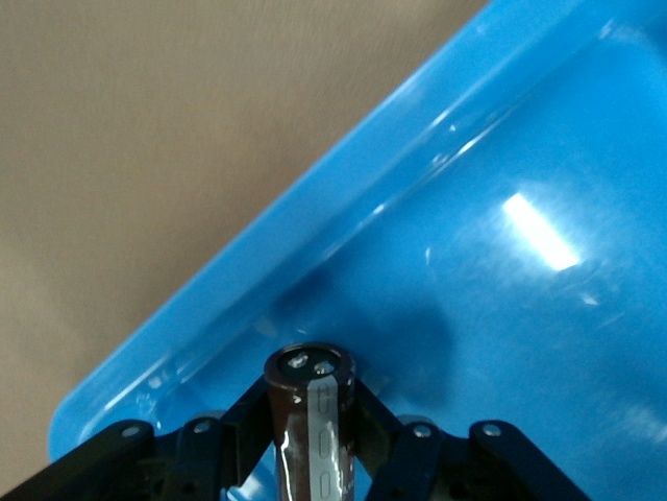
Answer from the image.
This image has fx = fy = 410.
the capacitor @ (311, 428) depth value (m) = 0.12
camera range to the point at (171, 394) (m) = 0.16
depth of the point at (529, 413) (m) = 0.14
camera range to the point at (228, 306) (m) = 0.11
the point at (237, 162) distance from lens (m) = 0.14
